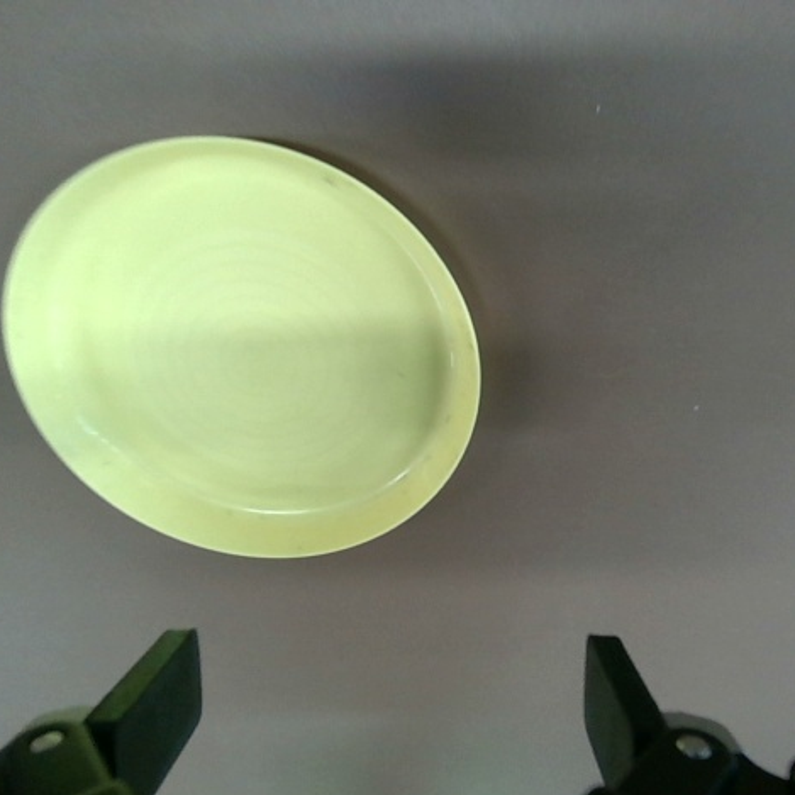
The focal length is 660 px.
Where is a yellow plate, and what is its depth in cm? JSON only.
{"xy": [244, 343], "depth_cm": 27.1}
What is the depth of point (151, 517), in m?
0.302
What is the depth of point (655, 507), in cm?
31.5
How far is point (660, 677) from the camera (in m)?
0.377
